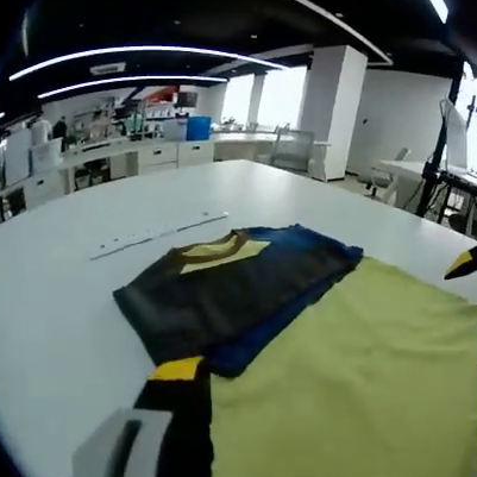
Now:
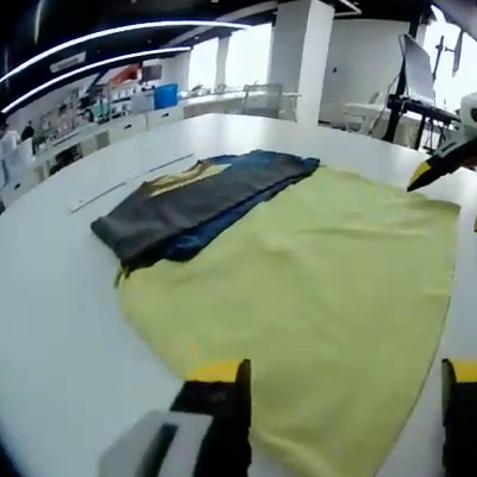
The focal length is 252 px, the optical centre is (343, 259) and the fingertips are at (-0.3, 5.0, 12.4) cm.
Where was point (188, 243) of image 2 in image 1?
[232, 355]
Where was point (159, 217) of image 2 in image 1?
[196, 310]
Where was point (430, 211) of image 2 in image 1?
[473, 319]
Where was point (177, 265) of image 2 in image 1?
[221, 381]
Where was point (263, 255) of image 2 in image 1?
[315, 382]
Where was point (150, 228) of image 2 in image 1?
[187, 327]
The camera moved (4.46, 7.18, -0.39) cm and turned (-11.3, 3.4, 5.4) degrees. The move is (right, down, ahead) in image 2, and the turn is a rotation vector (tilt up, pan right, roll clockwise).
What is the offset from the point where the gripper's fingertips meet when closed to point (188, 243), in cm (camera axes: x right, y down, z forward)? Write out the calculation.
Same point in image 1: (232, 355)
Lens distortion: too large to triangulate
Depth by eye ≈ 20.6 cm
Right of the camera ≈ -14.7 cm
Down from the camera ≈ -1.5 cm
From the fingertips = (right, down, depth) - fingertips = (-14.7, -1.5, 20.6) - (-0.3, 5.0, 12.4) = (-14.4, -6.5, 8.2) cm
Between the fingers? no
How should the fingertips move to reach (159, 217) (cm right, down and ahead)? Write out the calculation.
Same point in image 1: (196, 310)
Lens distortion: too large to triangulate
Depth by eye ≈ 22.8 cm
Right of the camera ≈ -20.9 cm
Down from the camera ≈ -4.8 cm
From the fingertips = (right, down, depth) - fingertips = (-20.9, -4.8, 22.8) - (-0.3, 5.0, 12.4) = (-20.6, -9.8, 10.4) cm
Between the fingers? no
